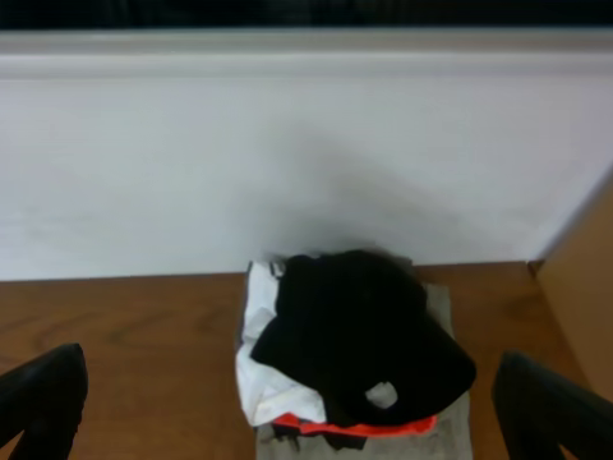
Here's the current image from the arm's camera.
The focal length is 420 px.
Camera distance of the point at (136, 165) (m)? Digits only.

0.490

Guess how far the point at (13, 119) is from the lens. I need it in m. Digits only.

0.430

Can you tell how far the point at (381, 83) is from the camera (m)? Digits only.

0.435

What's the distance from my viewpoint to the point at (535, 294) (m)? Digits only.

0.695

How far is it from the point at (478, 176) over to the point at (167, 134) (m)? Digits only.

0.396

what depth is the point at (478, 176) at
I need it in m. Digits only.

0.555

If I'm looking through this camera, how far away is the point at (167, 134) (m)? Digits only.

0.462

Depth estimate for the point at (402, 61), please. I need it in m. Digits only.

0.416

